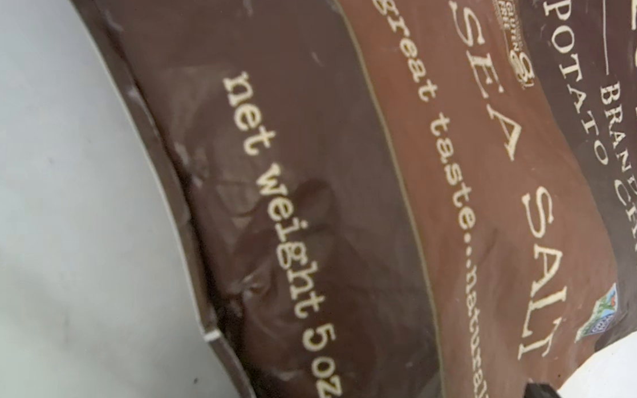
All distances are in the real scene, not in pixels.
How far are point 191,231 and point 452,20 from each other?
8.5 cm

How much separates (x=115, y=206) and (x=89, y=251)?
0.010 metres

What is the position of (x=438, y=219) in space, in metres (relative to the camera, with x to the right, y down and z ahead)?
(0.028, 0.004, 0.086)

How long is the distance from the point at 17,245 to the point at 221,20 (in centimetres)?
5.9

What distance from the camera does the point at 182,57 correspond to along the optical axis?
72 millimetres

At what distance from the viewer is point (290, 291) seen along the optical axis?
0.251 feet

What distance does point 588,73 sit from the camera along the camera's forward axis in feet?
0.485

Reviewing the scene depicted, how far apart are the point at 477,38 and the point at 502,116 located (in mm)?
23

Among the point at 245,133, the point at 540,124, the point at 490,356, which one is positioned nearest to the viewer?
the point at 245,133

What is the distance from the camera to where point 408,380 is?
82 millimetres

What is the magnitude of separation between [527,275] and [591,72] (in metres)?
0.101

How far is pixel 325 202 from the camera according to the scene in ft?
0.251

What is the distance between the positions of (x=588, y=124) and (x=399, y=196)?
0.117 metres

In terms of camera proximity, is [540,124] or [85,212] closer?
[85,212]

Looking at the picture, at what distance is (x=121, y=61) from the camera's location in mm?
73

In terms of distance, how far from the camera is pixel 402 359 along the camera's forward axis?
3.20 inches

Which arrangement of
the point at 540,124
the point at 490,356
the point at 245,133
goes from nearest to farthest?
the point at 245,133 < the point at 490,356 < the point at 540,124

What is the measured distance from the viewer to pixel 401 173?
82 mm

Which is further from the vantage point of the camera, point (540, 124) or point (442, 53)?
point (540, 124)

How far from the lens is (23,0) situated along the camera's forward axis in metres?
0.089

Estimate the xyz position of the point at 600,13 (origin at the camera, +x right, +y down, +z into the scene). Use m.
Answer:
(0.121, -0.075, 0.149)

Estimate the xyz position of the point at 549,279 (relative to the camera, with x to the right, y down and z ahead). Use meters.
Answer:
(0.072, 0.023, 0.110)

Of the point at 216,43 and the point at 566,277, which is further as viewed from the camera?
the point at 566,277
